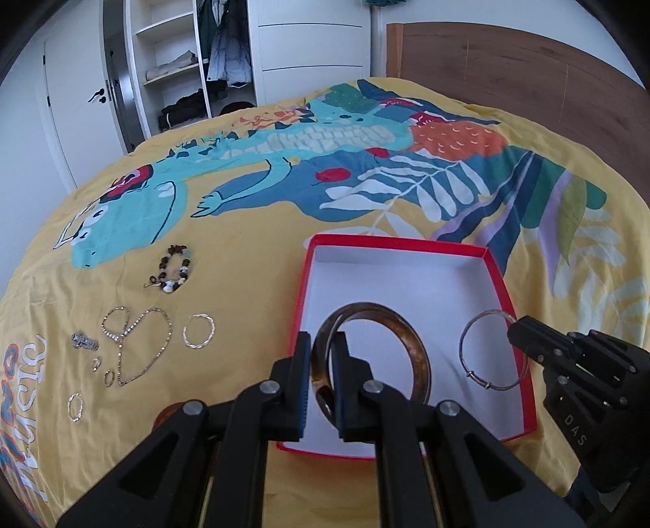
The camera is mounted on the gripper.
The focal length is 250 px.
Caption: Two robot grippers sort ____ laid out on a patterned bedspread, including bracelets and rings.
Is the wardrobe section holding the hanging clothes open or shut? It is open, with the clothes in plain view.
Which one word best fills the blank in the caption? Jewellery
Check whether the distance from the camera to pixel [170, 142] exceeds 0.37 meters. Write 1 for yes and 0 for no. 1
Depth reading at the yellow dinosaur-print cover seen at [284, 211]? 0.346 meters
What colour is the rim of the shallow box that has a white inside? Red
